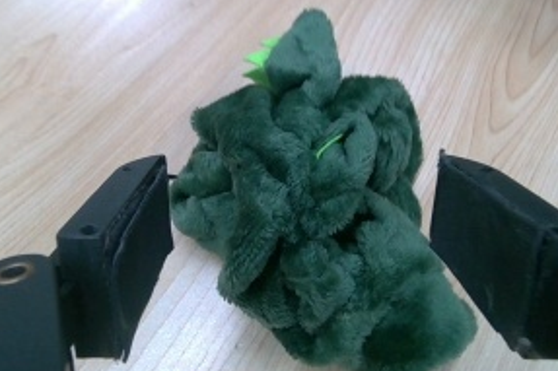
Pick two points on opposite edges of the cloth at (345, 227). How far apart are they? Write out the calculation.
Physical size ≈ 13.4 cm
Endpoints: (226, 98), (460, 350)
Apparent size = √((460 - 226)² + (350 - 98)²) = 344 px
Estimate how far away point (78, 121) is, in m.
0.26
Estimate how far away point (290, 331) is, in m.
0.16
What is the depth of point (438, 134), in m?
0.25
